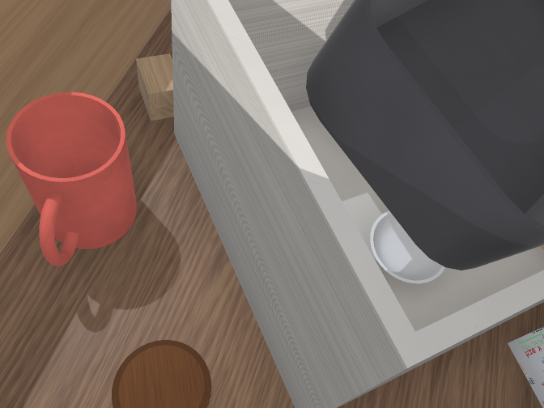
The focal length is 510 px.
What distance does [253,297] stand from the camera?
0.42 meters

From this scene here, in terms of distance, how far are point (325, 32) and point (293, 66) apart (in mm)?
45

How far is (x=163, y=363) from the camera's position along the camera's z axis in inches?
11.13

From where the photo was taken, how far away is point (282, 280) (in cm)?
33.8

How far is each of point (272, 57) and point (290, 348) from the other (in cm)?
25.7

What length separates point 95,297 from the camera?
16.88 inches

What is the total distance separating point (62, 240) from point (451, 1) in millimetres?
373

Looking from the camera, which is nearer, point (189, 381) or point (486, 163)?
point (189, 381)

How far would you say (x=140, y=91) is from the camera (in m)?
0.54

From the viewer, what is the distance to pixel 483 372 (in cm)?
44.6

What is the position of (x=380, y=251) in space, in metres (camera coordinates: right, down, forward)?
(0.103, 0.045, 0.480)

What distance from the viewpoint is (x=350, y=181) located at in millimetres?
521

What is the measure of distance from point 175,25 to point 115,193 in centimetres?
13.7

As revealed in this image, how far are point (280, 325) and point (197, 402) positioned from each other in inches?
4.36

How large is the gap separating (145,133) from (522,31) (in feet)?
1.17

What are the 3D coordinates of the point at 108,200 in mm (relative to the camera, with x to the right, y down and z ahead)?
(-125, -3, 396)

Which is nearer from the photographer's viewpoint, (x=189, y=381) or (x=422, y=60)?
(x=189, y=381)

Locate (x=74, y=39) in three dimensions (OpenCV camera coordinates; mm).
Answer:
(-195, -162, 509)

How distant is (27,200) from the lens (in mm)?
537

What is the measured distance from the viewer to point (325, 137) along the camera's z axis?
545 millimetres
